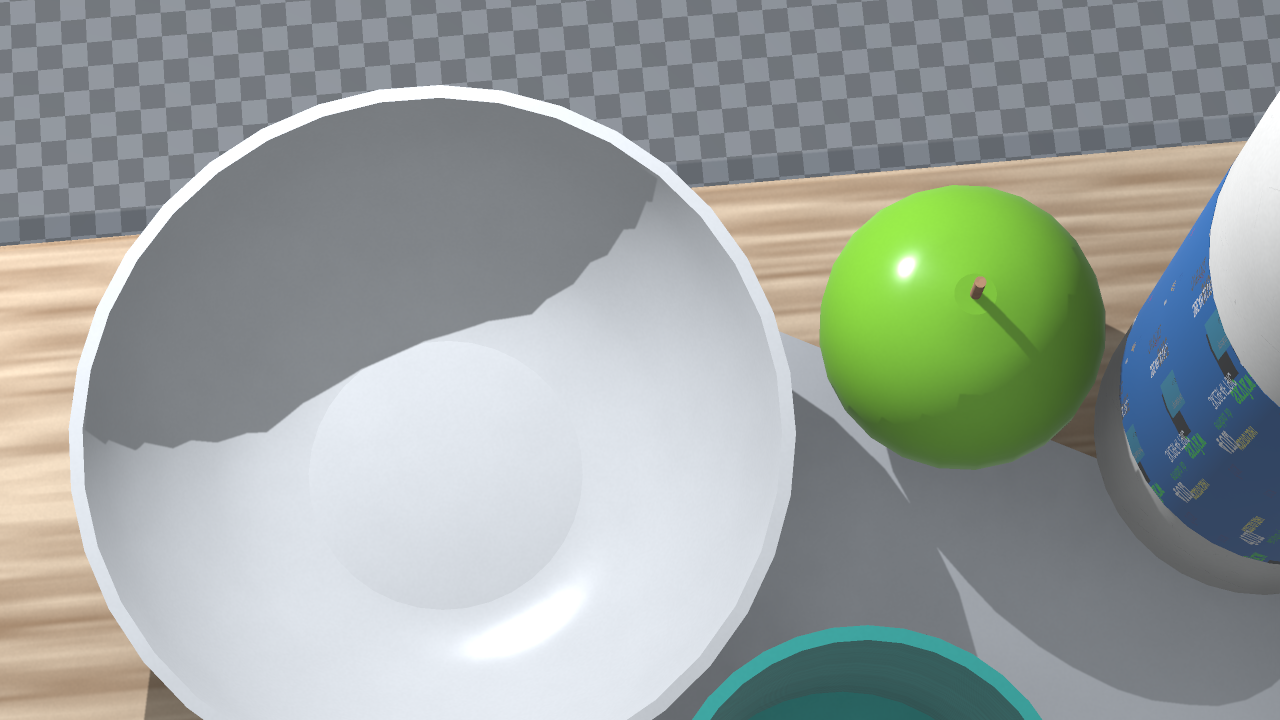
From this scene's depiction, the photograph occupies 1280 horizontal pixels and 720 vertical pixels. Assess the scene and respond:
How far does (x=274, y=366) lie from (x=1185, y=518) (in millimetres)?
211

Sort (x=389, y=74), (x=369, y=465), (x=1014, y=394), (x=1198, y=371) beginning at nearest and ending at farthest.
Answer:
1. (x=1198, y=371)
2. (x=1014, y=394)
3. (x=369, y=465)
4. (x=389, y=74)

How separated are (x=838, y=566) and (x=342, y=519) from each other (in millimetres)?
115

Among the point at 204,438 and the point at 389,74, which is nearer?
the point at 204,438

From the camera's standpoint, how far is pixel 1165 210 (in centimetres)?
73.2

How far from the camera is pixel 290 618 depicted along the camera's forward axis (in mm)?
697

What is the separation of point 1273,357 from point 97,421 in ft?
0.86

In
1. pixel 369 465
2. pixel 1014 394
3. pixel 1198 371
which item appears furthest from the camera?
pixel 369 465

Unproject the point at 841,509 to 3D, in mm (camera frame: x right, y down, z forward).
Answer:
(47, 35, 714)

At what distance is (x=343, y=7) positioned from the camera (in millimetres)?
1704

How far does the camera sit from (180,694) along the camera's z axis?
0.65 meters

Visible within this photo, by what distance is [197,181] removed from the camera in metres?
0.68

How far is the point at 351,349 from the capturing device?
71.8 centimetres

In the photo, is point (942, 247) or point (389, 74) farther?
point (389, 74)

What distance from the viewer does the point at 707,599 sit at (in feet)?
2.22

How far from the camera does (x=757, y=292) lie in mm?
673

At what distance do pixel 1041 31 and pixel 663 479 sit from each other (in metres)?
1.04

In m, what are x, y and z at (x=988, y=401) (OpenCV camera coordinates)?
(0.075, 0.009, 0.666)

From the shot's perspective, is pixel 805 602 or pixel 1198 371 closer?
pixel 1198 371

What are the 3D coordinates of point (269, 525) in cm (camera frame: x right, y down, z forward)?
(-8.5, 3.8, 70.7)

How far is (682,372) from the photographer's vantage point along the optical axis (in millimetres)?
702

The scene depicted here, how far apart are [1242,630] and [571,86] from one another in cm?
102.4

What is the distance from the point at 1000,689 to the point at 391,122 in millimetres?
189
